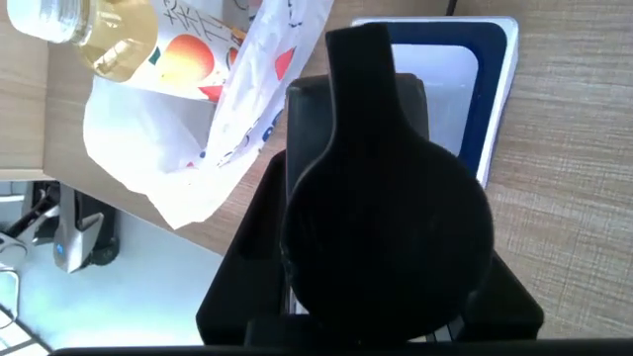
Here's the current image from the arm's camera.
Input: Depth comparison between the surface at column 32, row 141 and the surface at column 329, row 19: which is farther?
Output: The surface at column 32, row 141
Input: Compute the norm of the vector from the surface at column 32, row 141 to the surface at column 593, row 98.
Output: About 0.726 m
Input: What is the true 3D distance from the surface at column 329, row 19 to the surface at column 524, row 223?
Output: About 0.219 m
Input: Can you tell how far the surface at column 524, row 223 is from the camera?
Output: About 0.200 m
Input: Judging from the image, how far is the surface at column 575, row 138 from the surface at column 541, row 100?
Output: About 0.030 m
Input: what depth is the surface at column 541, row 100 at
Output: About 0.197 m
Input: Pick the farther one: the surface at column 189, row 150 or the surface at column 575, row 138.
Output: The surface at column 189, row 150
